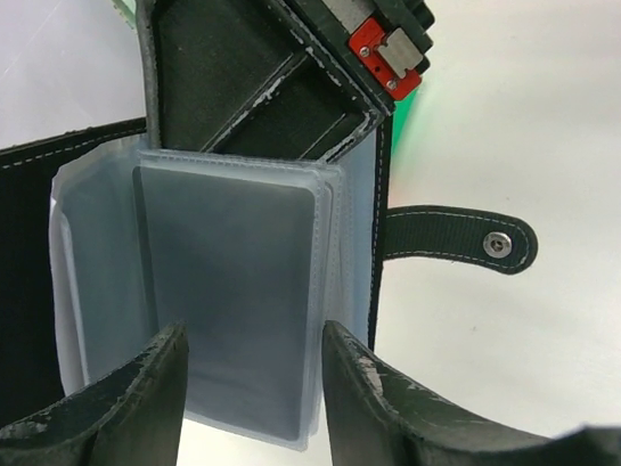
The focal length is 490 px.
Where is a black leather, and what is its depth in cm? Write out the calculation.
Position in the image: (431, 231)
Edges: (458, 260), (464, 209)
Apparent span = sqrt((464 - 458)**2 + (260 - 209)**2) = 51 px
True span ~ 1.9 cm
Distance from the camera = focal length * true span / apparent span = 490 * 1.9 / 51 = 18.3 cm
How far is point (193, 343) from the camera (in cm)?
15.1
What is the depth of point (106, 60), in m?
0.72
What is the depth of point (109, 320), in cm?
13.5
